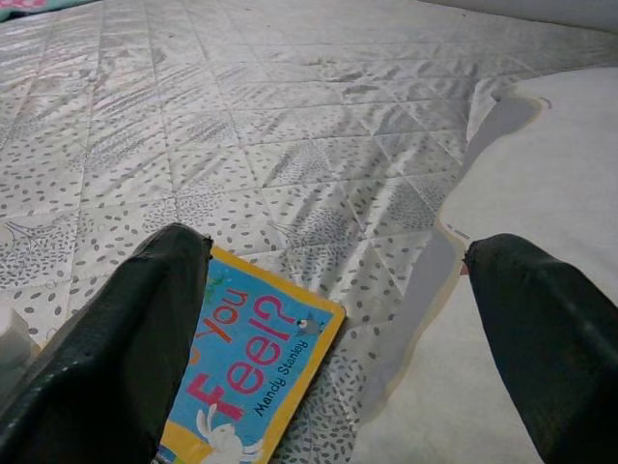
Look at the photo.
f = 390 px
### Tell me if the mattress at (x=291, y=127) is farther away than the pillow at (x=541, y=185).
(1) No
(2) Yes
2

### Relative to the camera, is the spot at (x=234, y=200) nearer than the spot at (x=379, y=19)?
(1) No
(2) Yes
2

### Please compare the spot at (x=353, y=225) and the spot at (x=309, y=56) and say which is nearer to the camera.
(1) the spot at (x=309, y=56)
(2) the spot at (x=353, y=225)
2

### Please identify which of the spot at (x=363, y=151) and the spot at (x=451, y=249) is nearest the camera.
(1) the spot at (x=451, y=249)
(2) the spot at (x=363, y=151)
1

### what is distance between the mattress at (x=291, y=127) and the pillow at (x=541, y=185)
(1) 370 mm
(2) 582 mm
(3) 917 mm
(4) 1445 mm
1

